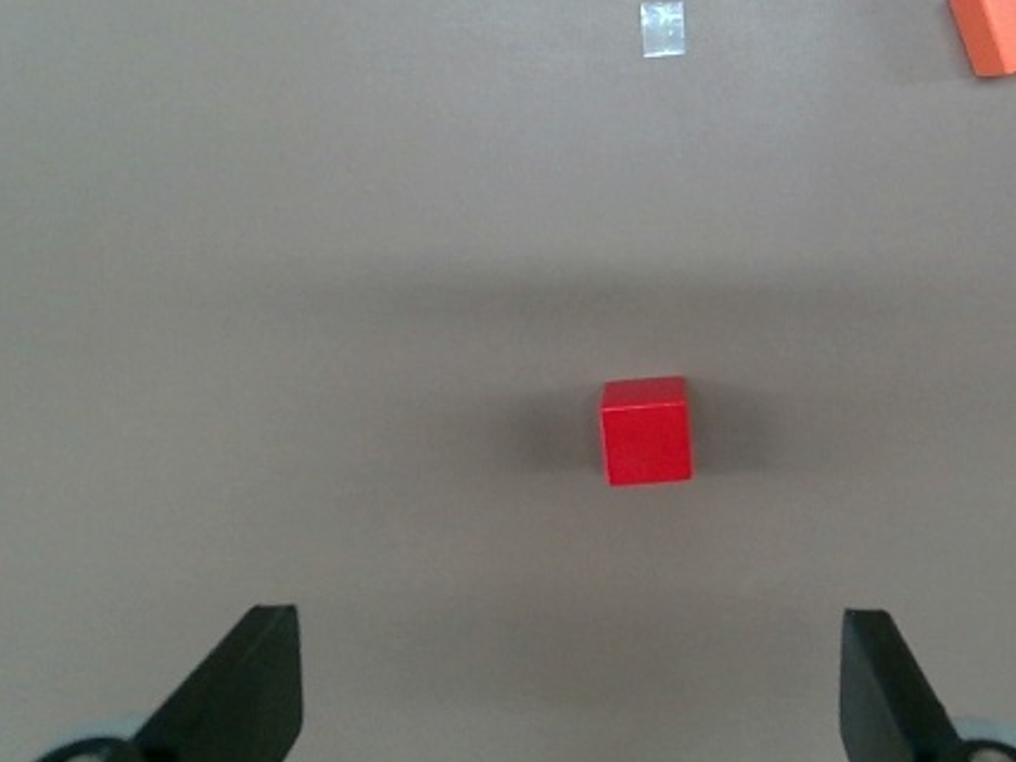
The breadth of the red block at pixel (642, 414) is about fifty millimetres.
